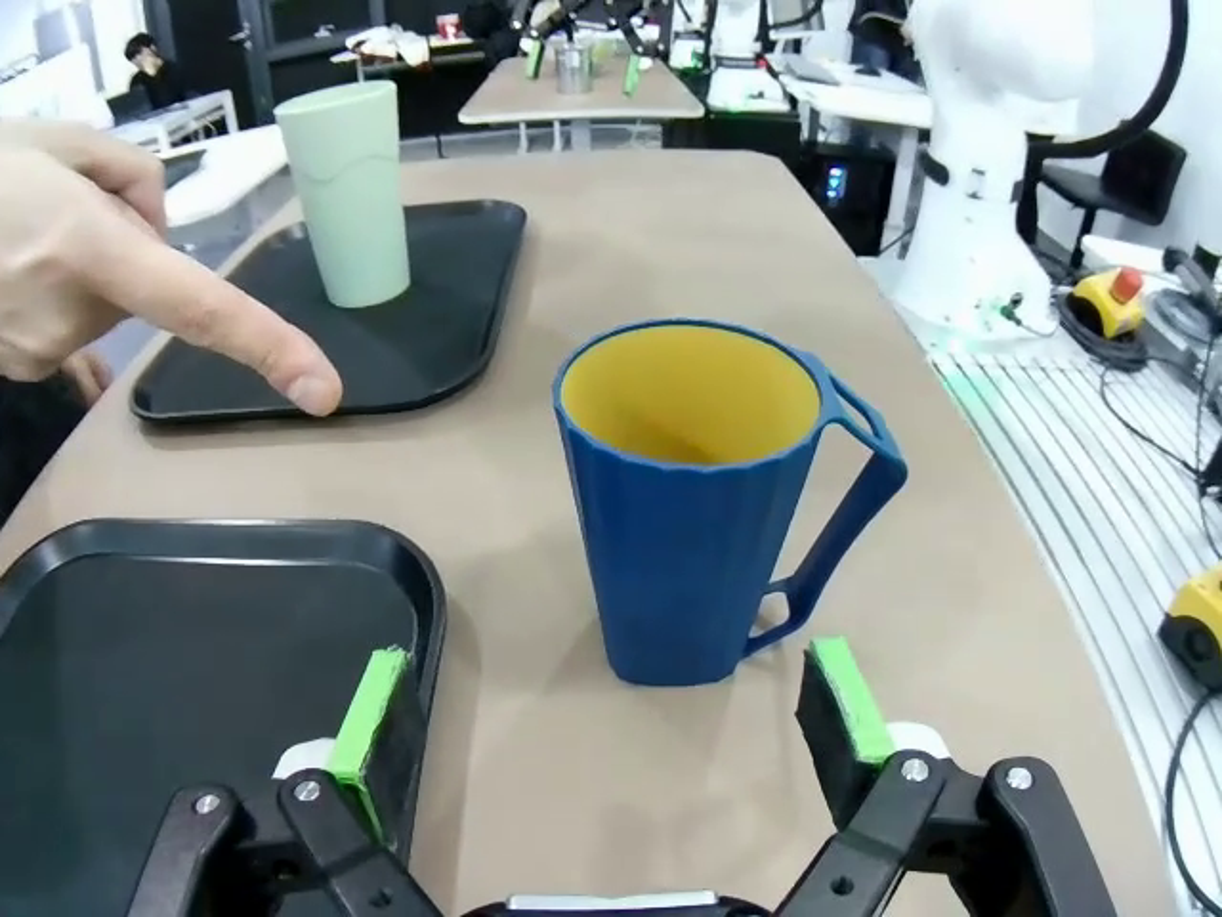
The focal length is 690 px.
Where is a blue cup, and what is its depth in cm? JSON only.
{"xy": [694, 421], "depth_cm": 23.6}
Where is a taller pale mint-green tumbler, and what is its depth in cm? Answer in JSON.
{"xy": [340, 128], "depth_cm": 39.0}
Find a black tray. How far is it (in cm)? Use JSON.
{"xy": [176, 650], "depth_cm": 25.0}
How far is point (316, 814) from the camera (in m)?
0.083
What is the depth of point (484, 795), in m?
0.214
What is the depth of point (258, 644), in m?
0.254
